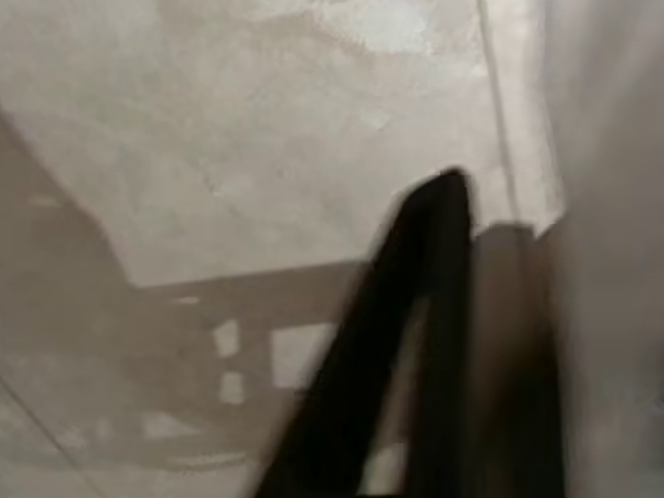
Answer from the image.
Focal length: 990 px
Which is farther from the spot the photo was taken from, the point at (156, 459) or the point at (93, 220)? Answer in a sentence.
Out of the point at (156, 459) and the point at (93, 220), the one further from the camera is the point at (156, 459).
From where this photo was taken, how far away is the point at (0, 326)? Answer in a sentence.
Looking through the camera, the point at (0, 326) is about 57.4 cm away.
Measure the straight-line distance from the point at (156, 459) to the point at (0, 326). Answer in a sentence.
Between the point at (156, 459) and the point at (0, 326), the distance is 15.0 cm.
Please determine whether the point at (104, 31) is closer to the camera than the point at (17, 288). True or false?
True.
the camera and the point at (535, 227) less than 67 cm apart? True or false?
True.
